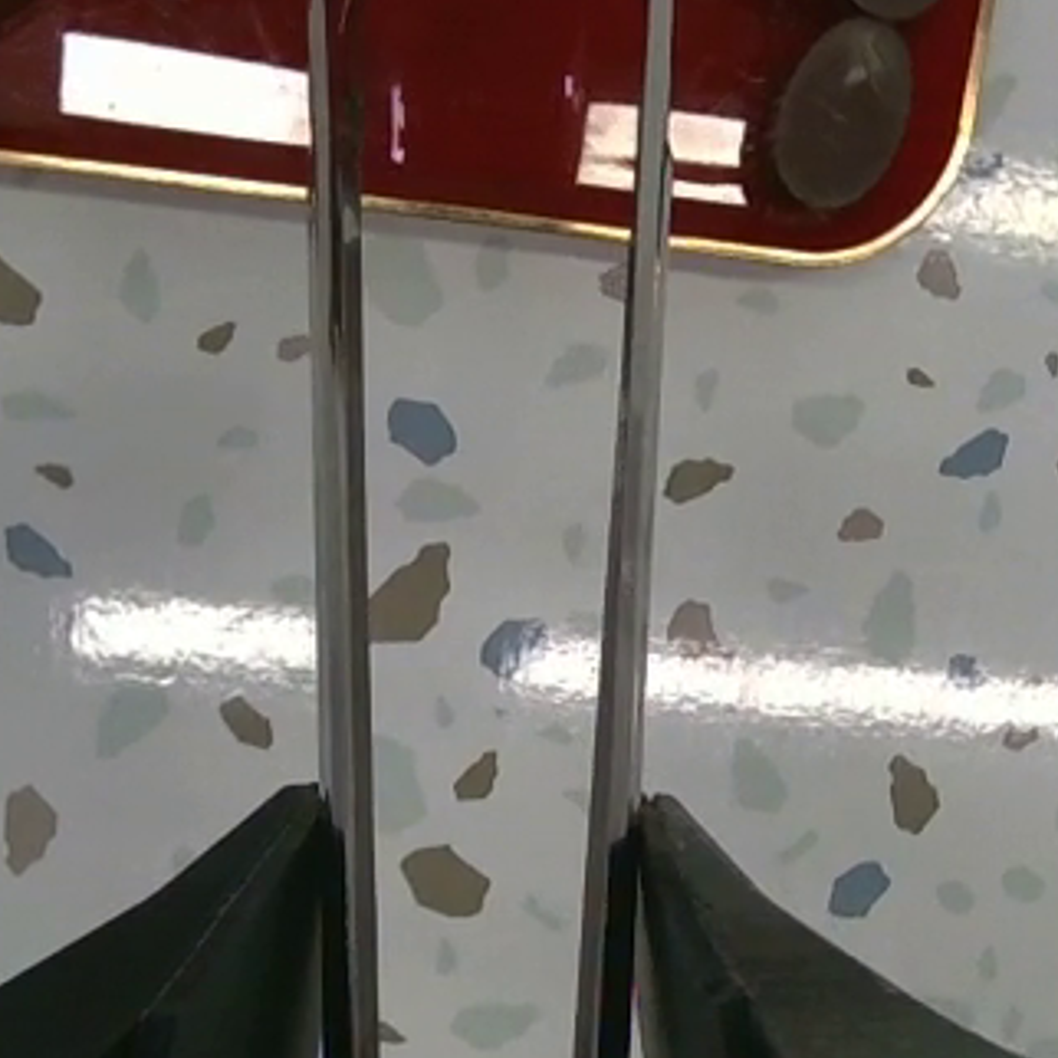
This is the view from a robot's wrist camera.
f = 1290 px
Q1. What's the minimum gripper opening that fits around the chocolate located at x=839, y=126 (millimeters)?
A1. 24 millimetres.

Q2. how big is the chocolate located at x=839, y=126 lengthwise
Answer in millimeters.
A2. 36 millimetres.

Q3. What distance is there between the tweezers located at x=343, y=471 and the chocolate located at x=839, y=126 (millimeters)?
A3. 121 millimetres.

